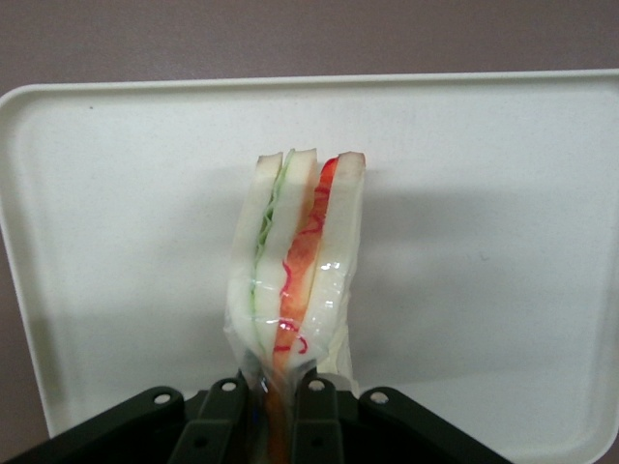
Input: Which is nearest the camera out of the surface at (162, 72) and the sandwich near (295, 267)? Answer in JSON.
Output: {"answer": "sandwich near (295, 267)"}
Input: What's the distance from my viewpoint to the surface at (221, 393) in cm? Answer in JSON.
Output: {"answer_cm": 11.4}
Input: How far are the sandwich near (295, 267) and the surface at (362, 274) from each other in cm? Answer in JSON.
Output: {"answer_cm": 10.7}
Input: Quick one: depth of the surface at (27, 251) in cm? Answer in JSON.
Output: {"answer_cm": 21.9}
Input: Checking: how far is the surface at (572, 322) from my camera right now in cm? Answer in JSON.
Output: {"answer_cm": 24.9}
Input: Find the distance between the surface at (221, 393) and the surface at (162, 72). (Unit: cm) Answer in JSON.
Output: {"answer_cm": 17.2}
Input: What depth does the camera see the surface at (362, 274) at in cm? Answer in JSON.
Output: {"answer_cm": 23.3}
